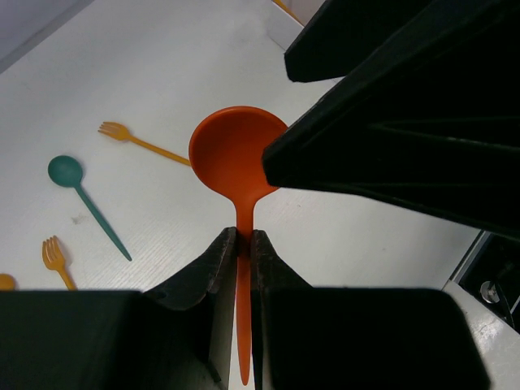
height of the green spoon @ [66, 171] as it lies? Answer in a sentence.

It's 0.7 inches tall.

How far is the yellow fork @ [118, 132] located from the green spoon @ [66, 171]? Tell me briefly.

Just about 3.5 inches.

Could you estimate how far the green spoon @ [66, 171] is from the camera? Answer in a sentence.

I'd say 16.8 inches.

